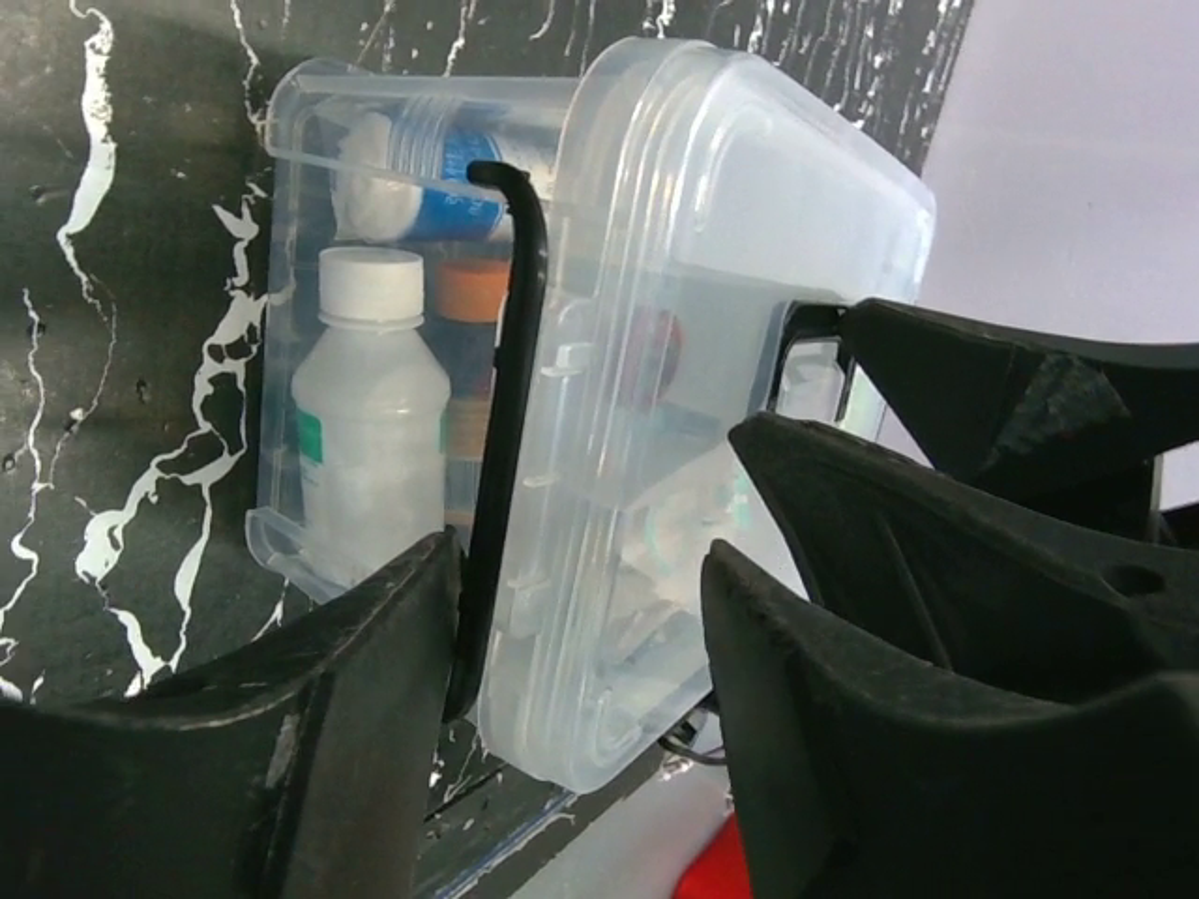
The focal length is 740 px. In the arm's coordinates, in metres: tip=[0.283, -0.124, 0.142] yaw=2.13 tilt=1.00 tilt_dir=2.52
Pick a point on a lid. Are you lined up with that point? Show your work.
Lid: at (371, 285)
Going straight down, the gripper lands at: (577, 547)
Gap right in the picture ≈ 0.030 m (measured in the arm's xy plane; from this camera angle, the point appears left of the landing spot)
Gap up in the picture ≈ 0.029 m
Picture right, in the arm's axes = (cos(yaw), sin(yaw)) = (cos(2.13), sin(2.13)) = (-0.531, 0.848)
Picture up, in the arm's axes = (-sin(yaw), cos(yaw)) = (-0.848, -0.531)
Move = gap right × picture right + gap up × picture up = 0.030 × (-0.531, 0.848) + 0.029 × (-0.848, -0.531) = (-0.041, 0.010) m
Goal = tip + move = (0.283, -0.124) + (-0.041, 0.010) = (0.242, -0.114) m
Length of the move = √((-0.041)² + 0.010²) = 0.042 m
Lined up (within 0.02 m)? 0.042 ≥ 0.02, so no
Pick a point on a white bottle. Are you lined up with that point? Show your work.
White bottle: at (368, 388)
Going straight down, the gripper lands at: (577, 547)
Gap right in the picture ≈ 0.020 m (measured in the arm's xy plane; from this camera angle, the point appears left of the landing spot)
Gap up in the picture ≈ 0.003 m
Picture right, in the arm's axes = (cos(yaw), sin(yaw)) = (cos(2.13), sin(2.13)) = (-0.531, 0.848)
Picture up, in the arm's axes = (-sin(yaw), cos(yaw)) = (-0.848, -0.531)
Move = gap right × picture right + gap up × picture up = 0.020 × (-0.531, 0.848) + 0.003 × (-0.848, -0.531) = (-0.013, 0.015) m
Goal = tip + move = (0.283, -0.124) + (-0.013, 0.015) = (0.270, -0.109) m
Length of the move = √((-0.013)² + 0.015²) = 0.01985 m
Lined up (within 0.02 m)? 0.01985 < 0.02, so yes
